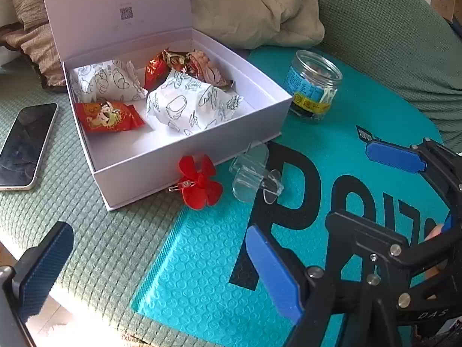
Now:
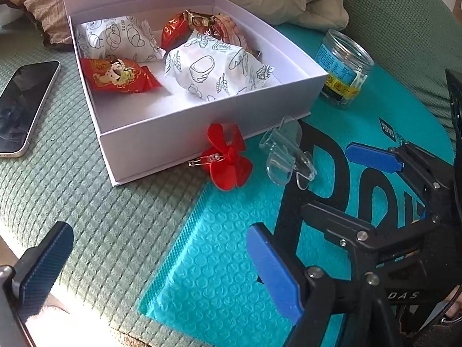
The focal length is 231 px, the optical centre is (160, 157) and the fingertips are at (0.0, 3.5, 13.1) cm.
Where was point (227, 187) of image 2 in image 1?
[198, 207]
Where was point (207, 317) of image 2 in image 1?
[187, 312]
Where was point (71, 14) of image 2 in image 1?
[63, 60]
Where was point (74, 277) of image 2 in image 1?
[80, 285]
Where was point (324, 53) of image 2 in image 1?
[292, 75]
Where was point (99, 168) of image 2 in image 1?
[96, 197]
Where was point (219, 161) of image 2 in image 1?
[191, 187]
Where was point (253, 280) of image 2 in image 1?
[226, 281]
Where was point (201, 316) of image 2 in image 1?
[182, 312]
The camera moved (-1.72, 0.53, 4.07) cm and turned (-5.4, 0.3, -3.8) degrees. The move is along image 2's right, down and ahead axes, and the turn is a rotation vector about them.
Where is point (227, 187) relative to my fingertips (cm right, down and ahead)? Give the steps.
In image 1: (198, 207)
Lens distortion: small
With the camera's turn undone = (198, 207) rotated by (5.4, -0.3, 3.8) degrees = (194, 187)
Parallax in x = 194 - 227 = -33 px
Pixels from centre = 194 - 160 = 34 px
Depth = (focal length * move right - pixels from centre * move ahead) / parallax = (231 * (-1.72) - 34 * 4.07) / (-33) = (-397.32 - 138.38) / (-33) = -535.7 / (-33) = 16.2 cm
Right of the camera ≈ 4.9 cm
Down from the camera ≈ 2.1 cm
Offset = (right, down, depth) - fingertips = (4.9, 2.1, 16.2) - (0.0, 3.5, 13.1) = (4.9, -1.4, 3.1) cm
Would closing now pinch that exact spot? no
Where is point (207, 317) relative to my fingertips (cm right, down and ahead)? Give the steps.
In image 1: (187, 312)
Lens distortion: significant, but it mostly cancels in the depth
With the camera's turn undone = (187, 312) rotated by (5.4, -0.3, 3.8) degrees = (175, 283)
Parallax in y = 283 - 317 = -34 px
Pixels from centre = 283 - 157 = 126 px
Depth = (focal length * move down - pixels from centre * move ahead) / parallax = (231 * 0.53 - 126 * 4.07) / (-34) = (122.43 - 512.82) / (-34) = -390.39 / (-34) = 11.5 cm
Right of the camera ≈ 2.9 cm
Down from the camera ≈ 9.8 cm
Offset = (right, down, depth) - fingertips = (2.9, 9.8, 11.5) - (0.0, 3.5, 13.1) = (2.9, 6.3, -1.6) cm
Would closing now pinch that exact spot? no
